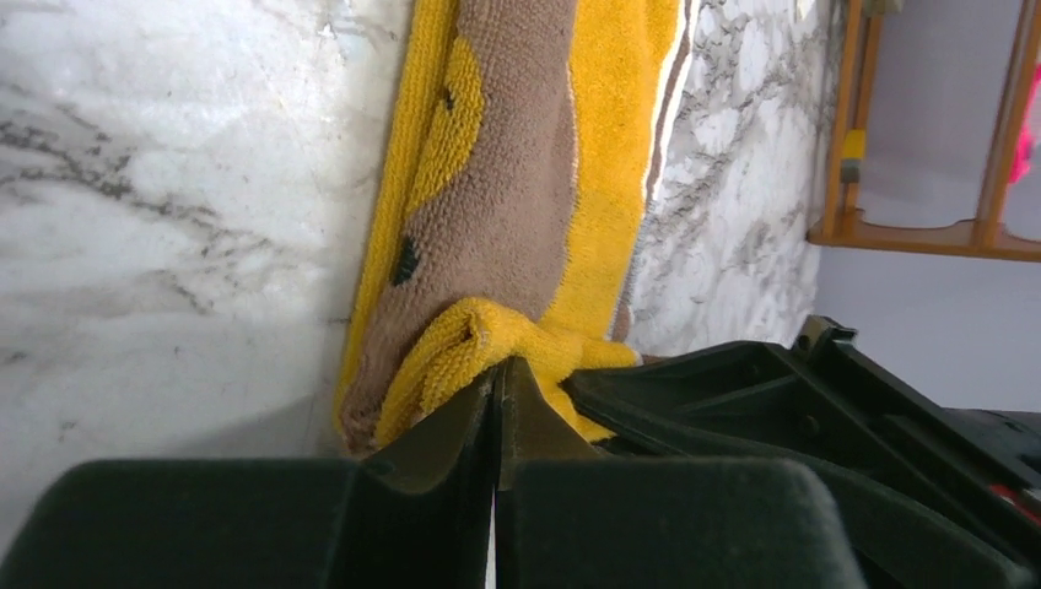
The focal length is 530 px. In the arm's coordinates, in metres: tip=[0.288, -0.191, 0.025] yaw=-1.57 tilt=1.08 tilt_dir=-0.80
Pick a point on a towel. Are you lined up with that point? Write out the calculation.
Towel: at (540, 86)
Spot straight below the gripper: (459, 357)
Gap right in the image ≈ 0.014 m
Gap up in the image ≈ 0.076 m
Image right, in the arm's axes = (cos(yaw), sin(yaw)) = (cos(-1.57), sin(-1.57)) = (0.001, -1.000)
Image up, in the arm's axes = (-sin(yaw), cos(yaw)) = (1.000, 0.001)
Move = gap right × image right + gap up × image up = 0.014 × (0.001, -1.000) + 0.076 × (1.000, 0.001) = (0.076, -0.014) m
Target = tip + move = (0.288, -0.191) + (0.076, -0.014) = (0.364, -0.205) m
Distance to move = √(0.076² + (-0.014)²) = 0.077 m
Lined up (within 0.02 m)? 0.077 ≥ 0.02, so no
